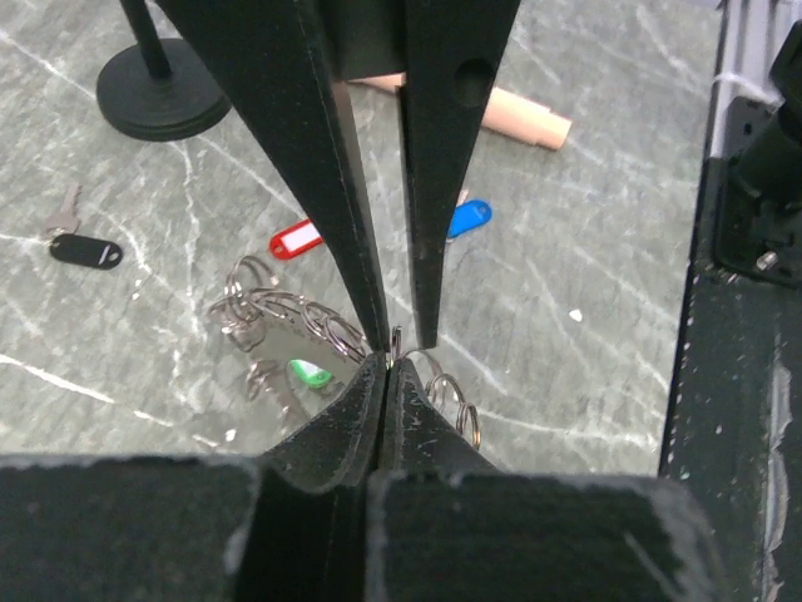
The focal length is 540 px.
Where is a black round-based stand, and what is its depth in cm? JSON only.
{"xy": [163, 100], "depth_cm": 43.3}
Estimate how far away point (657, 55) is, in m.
0.53
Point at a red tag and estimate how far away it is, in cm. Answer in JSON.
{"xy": [300, 237], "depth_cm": 39.6}
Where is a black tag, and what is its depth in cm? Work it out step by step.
Position in the image: (85, 251)
Edge pixels: (50, 244), (120, 258)
Apparent size = √((120 - 50)² + (258 - 244)²) = 71 px
Real size ≈ 4.9 cm
Depth = focal length · real size / apparent size = 540 · 4.9 / 71 = 37.3 cm
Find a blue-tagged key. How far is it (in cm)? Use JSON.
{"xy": [473, 213], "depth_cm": 41.6}
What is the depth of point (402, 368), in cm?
13.3
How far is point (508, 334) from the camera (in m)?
0.38
